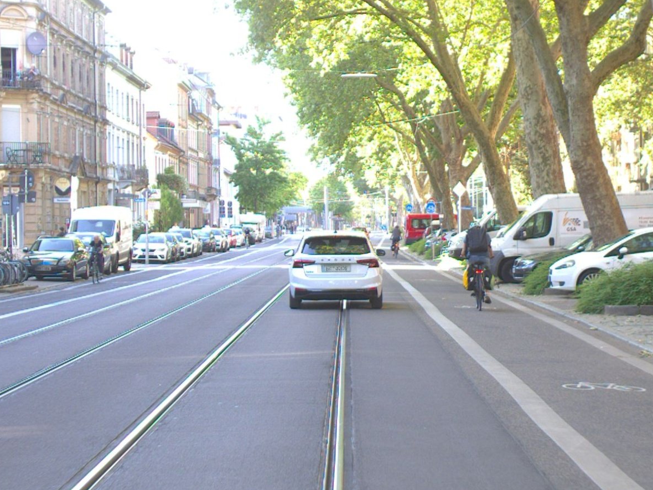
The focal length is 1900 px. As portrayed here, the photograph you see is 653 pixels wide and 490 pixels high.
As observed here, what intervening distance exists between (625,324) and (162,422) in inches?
597

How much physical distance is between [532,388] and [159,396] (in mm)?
3537

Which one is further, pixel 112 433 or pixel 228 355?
pixel 228 355

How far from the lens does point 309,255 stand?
111ft

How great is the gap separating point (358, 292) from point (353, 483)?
75.3 feet

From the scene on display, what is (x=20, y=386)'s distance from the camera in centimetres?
1769

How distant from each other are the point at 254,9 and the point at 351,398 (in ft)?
159

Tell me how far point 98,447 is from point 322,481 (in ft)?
7.22

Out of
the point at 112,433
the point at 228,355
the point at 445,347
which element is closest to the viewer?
the point at 112,433

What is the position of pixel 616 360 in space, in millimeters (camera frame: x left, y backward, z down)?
(-3332, -21746, 1313)

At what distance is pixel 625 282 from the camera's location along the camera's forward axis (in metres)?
32.4

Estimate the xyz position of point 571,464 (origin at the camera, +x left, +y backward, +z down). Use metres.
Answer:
(-1.56, -12.04, 1.39)

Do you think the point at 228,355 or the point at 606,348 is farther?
the point at 606,348

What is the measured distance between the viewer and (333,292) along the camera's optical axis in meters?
33.8

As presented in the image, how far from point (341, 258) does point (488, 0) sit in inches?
1525

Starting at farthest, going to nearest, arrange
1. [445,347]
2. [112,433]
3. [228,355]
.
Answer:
[445,347], [228,355], [112,433]

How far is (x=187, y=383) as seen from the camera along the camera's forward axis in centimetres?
1760

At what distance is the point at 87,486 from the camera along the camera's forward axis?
10968 millimetres

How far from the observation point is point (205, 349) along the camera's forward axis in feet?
73.4

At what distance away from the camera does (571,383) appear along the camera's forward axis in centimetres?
1832

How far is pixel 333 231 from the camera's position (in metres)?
34.2

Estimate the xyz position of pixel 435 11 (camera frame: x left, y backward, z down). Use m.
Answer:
(-4.08, -71.11, -8.68)
